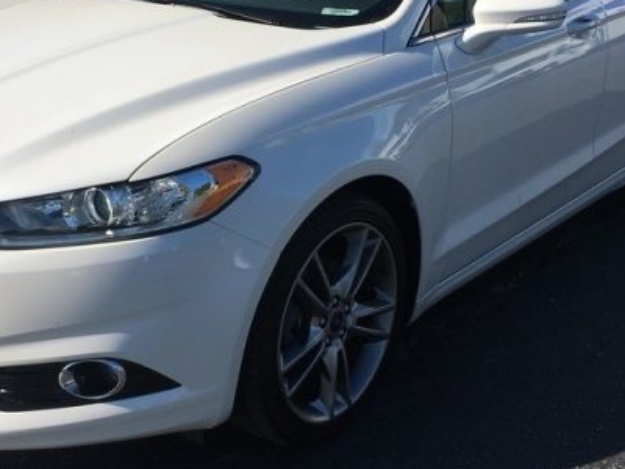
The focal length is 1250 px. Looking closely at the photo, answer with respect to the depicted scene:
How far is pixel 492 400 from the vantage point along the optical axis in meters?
4.12

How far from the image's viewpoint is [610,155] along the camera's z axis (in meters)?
5.23

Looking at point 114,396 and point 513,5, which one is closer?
point 114,396

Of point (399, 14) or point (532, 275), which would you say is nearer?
point (399, 14)

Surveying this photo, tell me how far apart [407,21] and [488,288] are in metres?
1.47

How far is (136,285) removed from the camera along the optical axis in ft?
9.97

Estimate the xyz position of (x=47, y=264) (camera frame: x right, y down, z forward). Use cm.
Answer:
(-64, 7, 299)

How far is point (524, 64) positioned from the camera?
4.35 meters

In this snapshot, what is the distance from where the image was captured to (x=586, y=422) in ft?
13.2

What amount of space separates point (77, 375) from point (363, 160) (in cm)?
101

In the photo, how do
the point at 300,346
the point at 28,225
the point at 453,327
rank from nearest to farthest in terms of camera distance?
the point at 28,225 → the point at 300,346 → the point at 453,327

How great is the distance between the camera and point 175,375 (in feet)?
10.4

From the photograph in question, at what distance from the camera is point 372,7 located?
402 cm

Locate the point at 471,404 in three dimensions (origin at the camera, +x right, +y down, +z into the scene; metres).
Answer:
(0.51, 0.55, 4.10)

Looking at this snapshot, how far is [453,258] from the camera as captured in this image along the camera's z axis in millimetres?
4197

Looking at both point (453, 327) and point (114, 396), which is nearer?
point (114, 396)

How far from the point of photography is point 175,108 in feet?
10.8

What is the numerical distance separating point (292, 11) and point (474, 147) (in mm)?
742

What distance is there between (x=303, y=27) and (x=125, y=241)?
3.96 ft

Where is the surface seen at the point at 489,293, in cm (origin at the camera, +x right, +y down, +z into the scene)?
(70, 23, 500)

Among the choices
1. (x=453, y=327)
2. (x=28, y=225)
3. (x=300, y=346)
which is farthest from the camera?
(x=453, y=327)

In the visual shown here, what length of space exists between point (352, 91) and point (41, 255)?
3.59 feet

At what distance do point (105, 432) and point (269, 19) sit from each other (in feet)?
4.97
